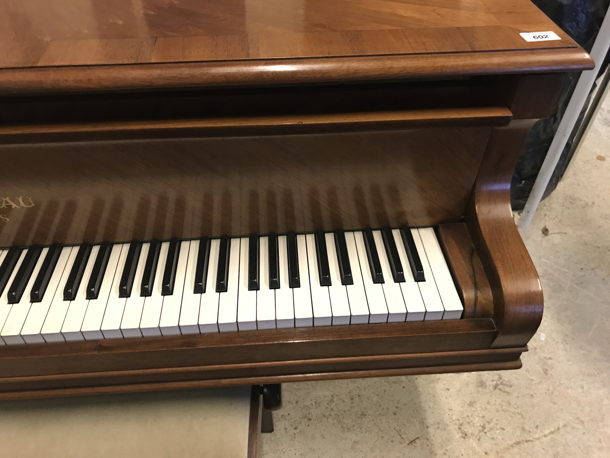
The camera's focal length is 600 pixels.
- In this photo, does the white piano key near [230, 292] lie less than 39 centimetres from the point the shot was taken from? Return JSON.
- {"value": false}
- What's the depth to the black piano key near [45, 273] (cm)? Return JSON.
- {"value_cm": 74.3}
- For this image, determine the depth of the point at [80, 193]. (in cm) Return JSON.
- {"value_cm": 71.9}
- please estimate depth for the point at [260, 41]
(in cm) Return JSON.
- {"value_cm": 65.7}
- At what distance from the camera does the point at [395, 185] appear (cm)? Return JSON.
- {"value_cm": 73.7}
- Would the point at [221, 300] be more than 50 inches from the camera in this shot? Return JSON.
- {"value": false}
